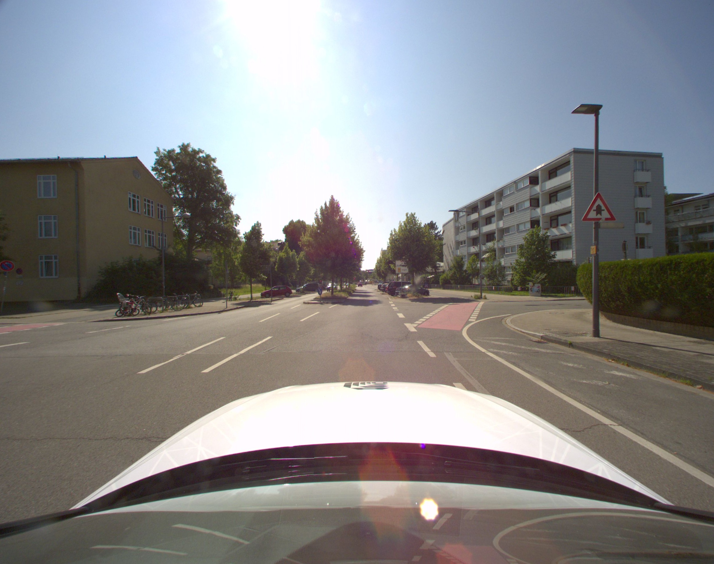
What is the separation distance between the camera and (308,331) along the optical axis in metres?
8.40

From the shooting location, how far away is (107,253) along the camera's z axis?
85.9 ft

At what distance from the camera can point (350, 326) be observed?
920 cm

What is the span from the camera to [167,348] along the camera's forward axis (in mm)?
6407

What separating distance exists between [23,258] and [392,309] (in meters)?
33.8

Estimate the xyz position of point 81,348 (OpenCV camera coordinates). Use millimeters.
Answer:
(-7064, 1683, 6718)

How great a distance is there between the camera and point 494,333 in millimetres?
7946

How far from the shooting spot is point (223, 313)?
603 inches

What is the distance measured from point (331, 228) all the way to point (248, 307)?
34.0 feet

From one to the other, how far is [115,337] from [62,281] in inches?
990

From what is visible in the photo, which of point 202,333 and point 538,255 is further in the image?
point 538,255

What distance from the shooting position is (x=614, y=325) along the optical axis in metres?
8.05

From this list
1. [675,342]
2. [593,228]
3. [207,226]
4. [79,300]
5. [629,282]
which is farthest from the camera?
[207,226]

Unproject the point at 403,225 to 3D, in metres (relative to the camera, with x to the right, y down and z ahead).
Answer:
(4.09, -5.31, 25.94)

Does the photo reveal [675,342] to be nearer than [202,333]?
Yes

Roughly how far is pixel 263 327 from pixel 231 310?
380 inches

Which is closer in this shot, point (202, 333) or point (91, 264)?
point (202, 333)

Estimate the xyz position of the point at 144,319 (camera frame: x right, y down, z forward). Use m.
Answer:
(-10.85, 1.94, 13.32)

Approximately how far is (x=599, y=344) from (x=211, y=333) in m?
10.2

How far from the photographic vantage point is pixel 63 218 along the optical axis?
24091 millimetres

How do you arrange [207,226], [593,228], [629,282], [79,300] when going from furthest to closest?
[207,226], [593,228], [79,300], [629,282]

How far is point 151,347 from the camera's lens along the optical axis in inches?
253

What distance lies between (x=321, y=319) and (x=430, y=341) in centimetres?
517
